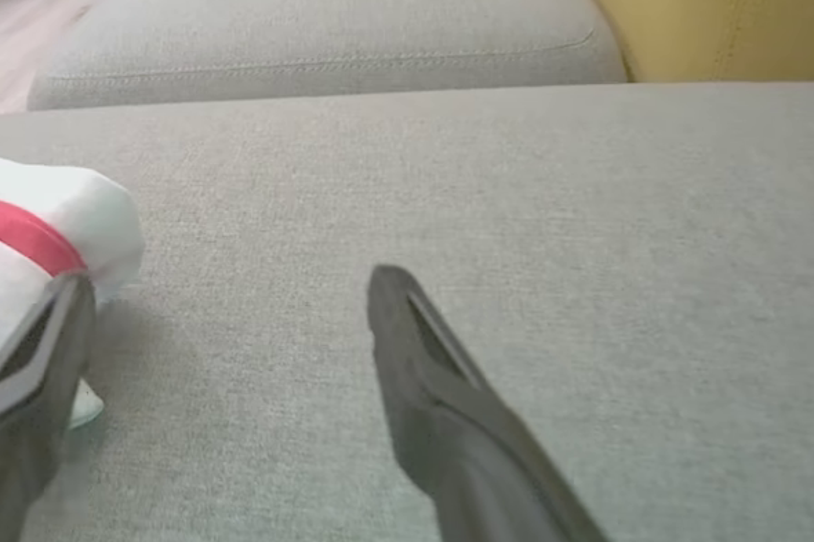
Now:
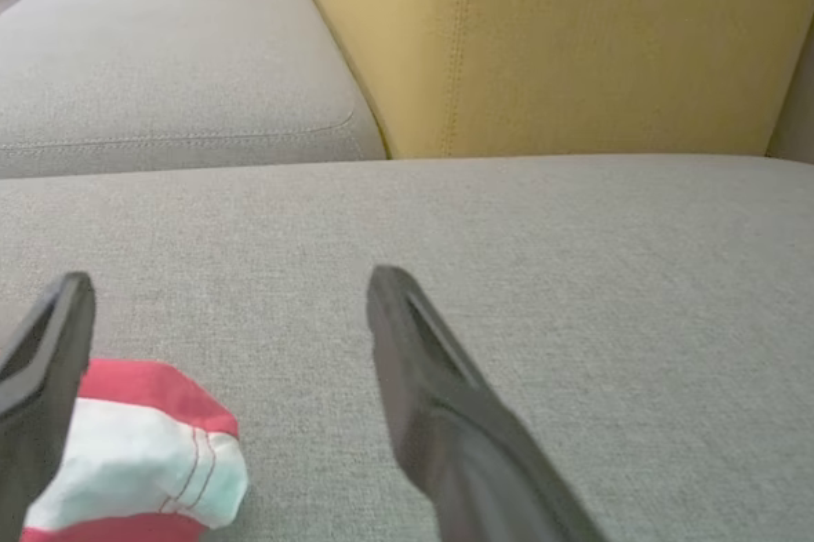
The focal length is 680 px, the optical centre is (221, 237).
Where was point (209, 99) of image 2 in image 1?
[421, 15]
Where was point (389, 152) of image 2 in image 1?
[632, 74]
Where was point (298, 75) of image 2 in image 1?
out of view
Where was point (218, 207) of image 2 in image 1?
[472, 133]
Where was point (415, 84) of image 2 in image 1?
out of view
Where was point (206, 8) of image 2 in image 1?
out of view
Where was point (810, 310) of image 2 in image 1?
out of view
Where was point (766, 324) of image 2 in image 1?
out of view
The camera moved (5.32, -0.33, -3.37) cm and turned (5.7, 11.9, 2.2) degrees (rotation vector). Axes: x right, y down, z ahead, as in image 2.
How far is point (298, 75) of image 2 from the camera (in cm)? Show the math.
In image 1: out of view, so can't triangulate
Depth by eye ≈ 73.2 cm
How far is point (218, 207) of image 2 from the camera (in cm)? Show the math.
In image 1: (472, 133)
Lens distortion: small
Without the rotation = (472, 133) rotated by (-5.7, -11.9, -2.2) degrees = (317, 199)
Parallax in x = 317 - 218 = 99 px
Pixels from centre = 317 - 221 = 96 px
Depth = (focal length * move right - pixels from centre * move ahead) / parallax = (680 * 5.32 - 96 * (-3.37)) / 99 = (3617.6 - (-323.52)) / 99 = 3941.12 / 99 = 39.8 cm
